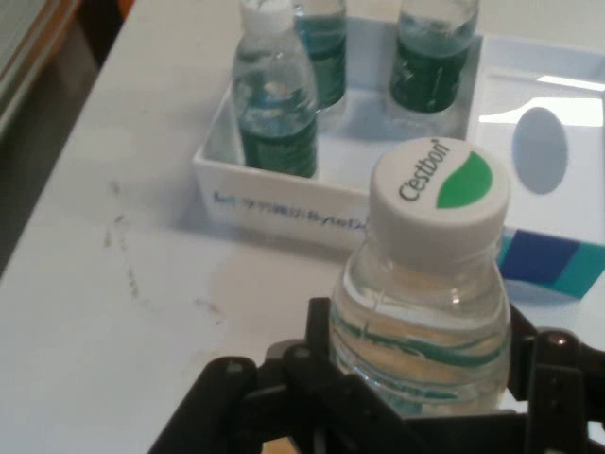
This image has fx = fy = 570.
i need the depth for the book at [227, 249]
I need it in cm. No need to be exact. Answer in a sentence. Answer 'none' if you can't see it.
none
At what distance from the camera does the box at [284, 212] appear? I need it in cm. No need to be exact. Tell me briefly. Answer 'none' if you can't see it.
Close to 44 cm.
